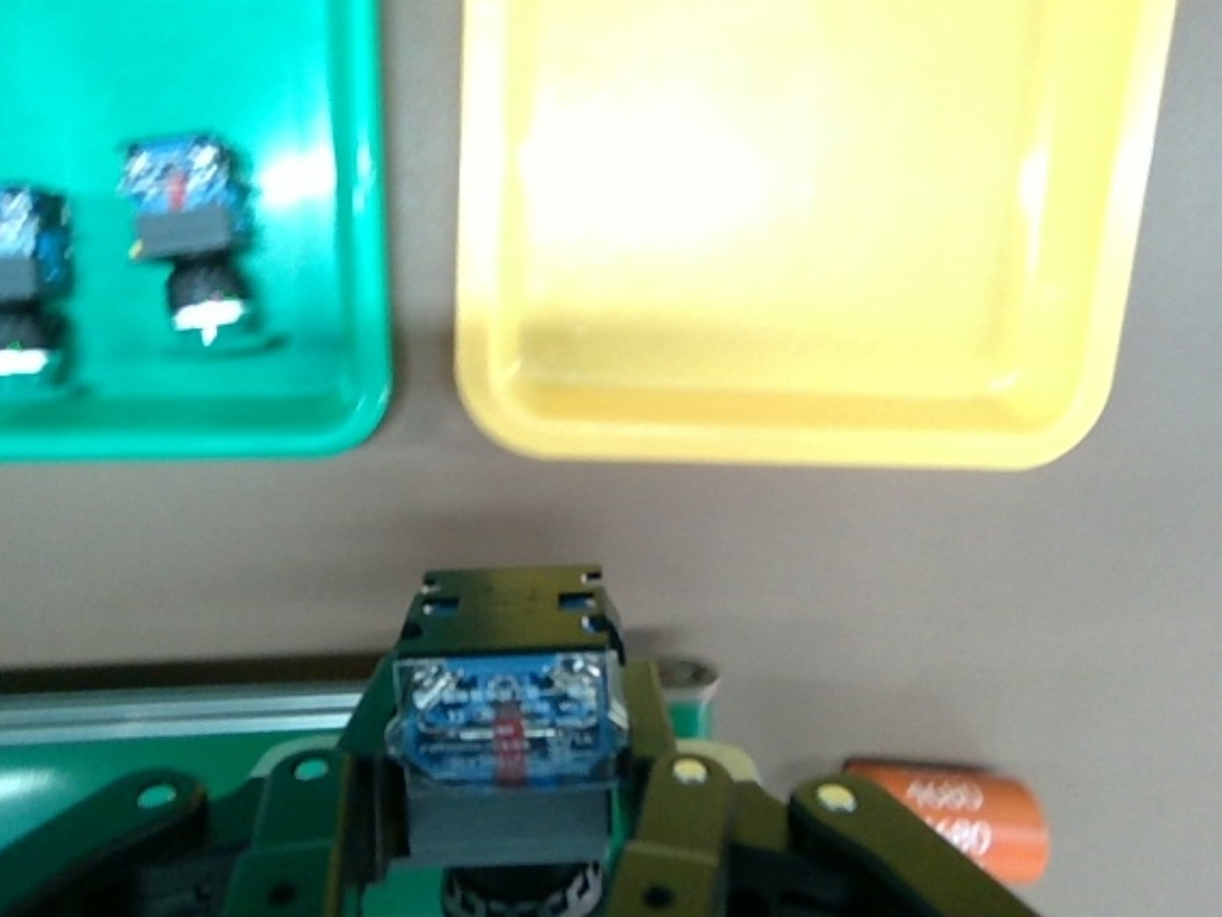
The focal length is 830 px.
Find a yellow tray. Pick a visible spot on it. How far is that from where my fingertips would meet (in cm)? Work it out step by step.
Where the fingertips would meet: pixel (524, 707), depth ≈ 16.4 cm
Yellow tray: pixel (810, 142), depth ≈ 33.5 cm
Ahead = object depth - fingertip depth = 33.5 - 16.4 = 17.1 cm
Right of the fingertips ≈ 10.4 cm
Down from the fingertips ≈ -16.6 cm
Distance = sqrt(ahead^2 + right^2 + down^2) = sqrt(17.1^2 + 10.4^2 + (-16.6)^2) = 26.0 cm
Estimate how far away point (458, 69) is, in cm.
31.8
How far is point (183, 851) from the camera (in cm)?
10.5
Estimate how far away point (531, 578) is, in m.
0.160
